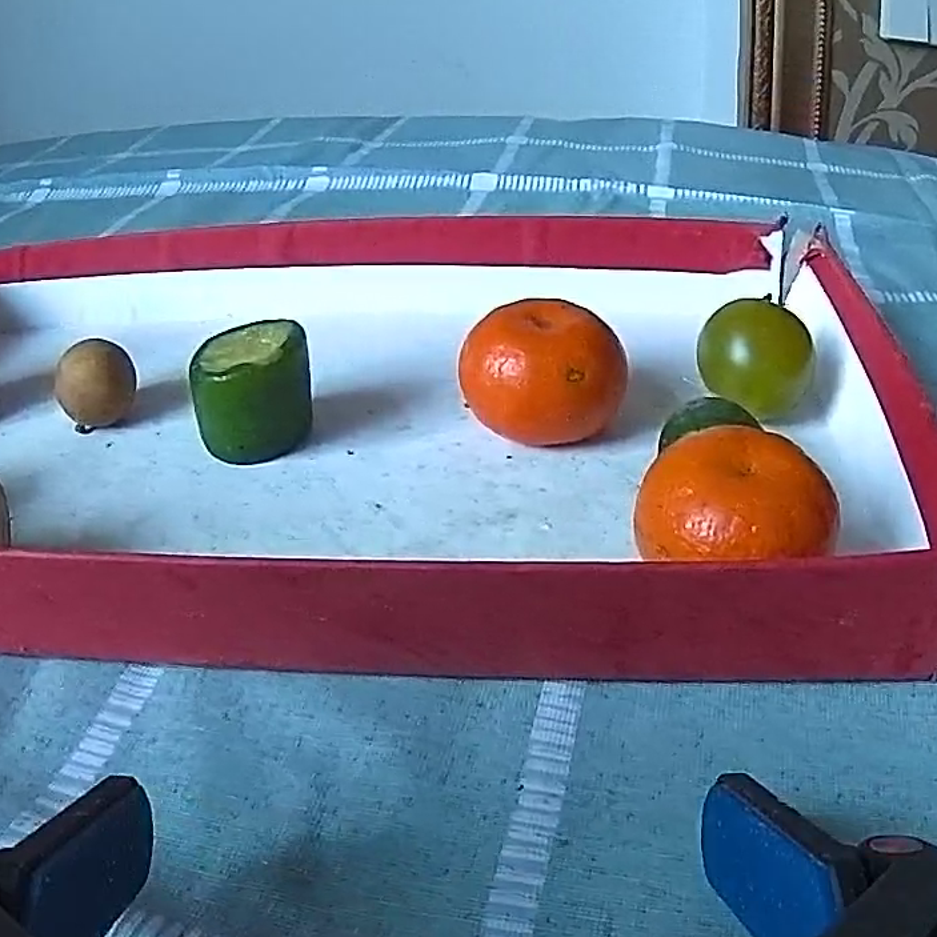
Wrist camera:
From the image, the width of the cut green fruit at 249,383 is estimated at 3.2 centimeters.
The picture puts the cut green fruit at 249,383 at a depth of 25.6 centimeters.
The red tray at 383,292 sits 34.1 centimeters from the camera.
